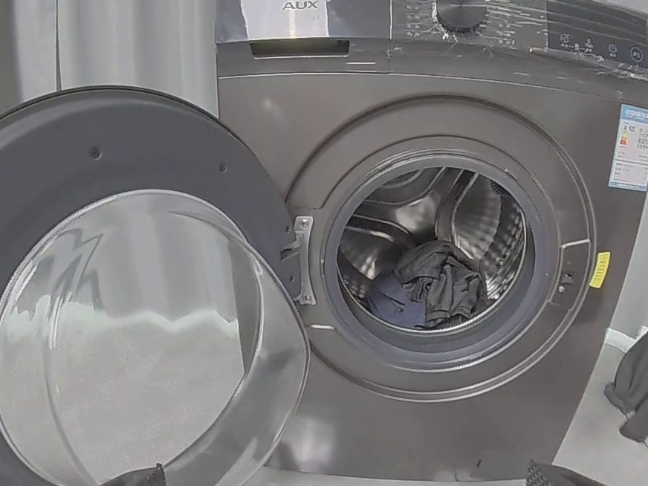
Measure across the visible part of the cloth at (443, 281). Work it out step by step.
Physical span ~ 12.6 cm
Edges: (413, 301), (469, 265)
Span in pixels = sqrt((469 - 413)**2 + (301 - 265)**2) = 67 px
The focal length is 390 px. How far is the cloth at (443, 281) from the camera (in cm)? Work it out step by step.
Distance = focal length * physical span / span in pixels = 390 * 12.6 / 67 = 73.3 cm
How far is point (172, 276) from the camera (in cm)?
33.7
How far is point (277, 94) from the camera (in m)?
0.44
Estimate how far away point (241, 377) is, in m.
0.45
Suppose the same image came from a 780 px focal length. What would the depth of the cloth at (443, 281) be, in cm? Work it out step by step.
Distance = focal length * physical span / span in pixels = 780 * 12.6 / 67 = 146.7 cm
